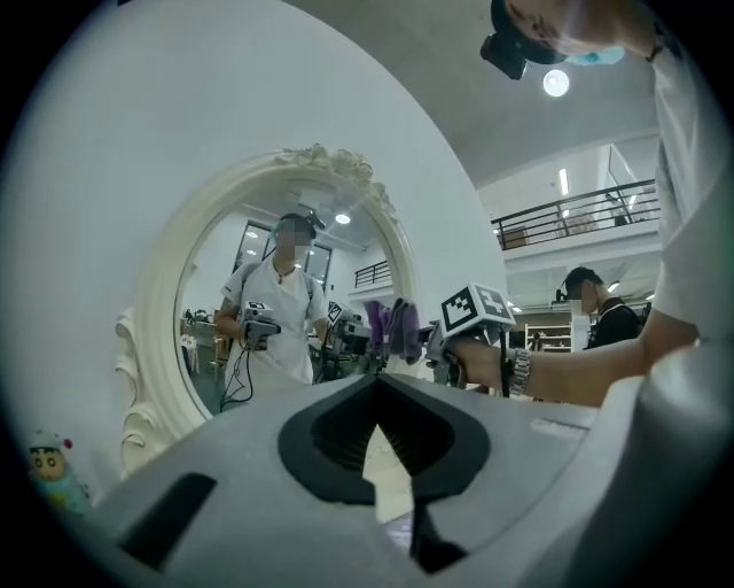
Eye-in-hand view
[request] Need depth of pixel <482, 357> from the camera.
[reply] 8.0 in or so.
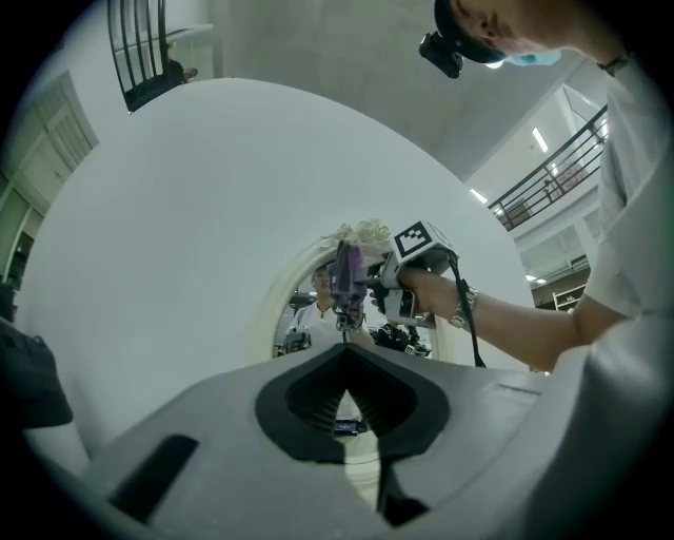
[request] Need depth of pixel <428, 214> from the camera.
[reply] 24.3 in or so.
